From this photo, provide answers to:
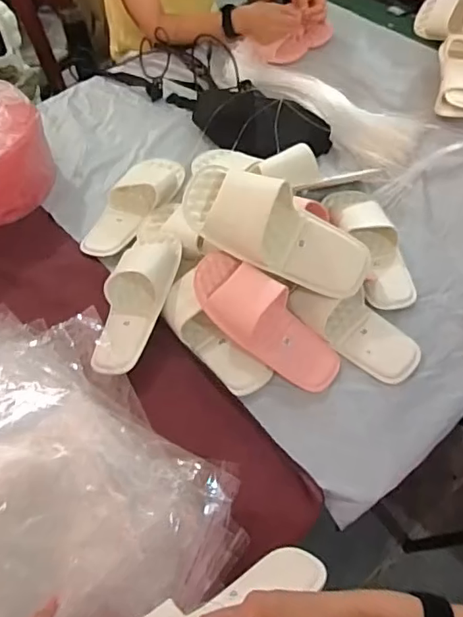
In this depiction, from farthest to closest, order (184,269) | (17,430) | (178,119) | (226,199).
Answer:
1. (178,119)
2. (184,269)
3. (226,199)
4. (17,430)

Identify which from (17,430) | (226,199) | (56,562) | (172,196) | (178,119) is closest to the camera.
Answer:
(56,562)

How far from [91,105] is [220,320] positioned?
605 millimetres

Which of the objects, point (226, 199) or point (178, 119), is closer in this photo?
point (226, 199)

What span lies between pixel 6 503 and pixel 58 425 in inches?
3.84

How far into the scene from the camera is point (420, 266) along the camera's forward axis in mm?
765

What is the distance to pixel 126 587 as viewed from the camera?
528 mm

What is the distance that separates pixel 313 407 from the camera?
653mm

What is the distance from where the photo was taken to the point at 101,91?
1047mm

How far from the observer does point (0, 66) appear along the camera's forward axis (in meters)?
1.156

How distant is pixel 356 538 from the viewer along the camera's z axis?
1.126 m

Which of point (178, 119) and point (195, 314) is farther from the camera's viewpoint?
point (178, 119)

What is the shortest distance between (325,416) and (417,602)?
0.925 ft

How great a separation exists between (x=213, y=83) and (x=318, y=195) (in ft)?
1.169

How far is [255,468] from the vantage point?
60.5 centimetres

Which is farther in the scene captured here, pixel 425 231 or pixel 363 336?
pixel 425 231

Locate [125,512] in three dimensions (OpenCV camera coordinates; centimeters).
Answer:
(-11.4, 22.0, 55.7)

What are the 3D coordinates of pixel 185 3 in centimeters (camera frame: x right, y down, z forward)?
(-11.0, -72.7, 123.0)

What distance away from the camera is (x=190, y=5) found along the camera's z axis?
1.242 metres

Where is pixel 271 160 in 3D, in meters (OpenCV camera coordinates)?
(0.058, -0.214, 0.747)

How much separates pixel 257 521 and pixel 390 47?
0.989 meters

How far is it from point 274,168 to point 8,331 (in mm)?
428

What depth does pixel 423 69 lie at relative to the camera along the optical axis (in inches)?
41.09
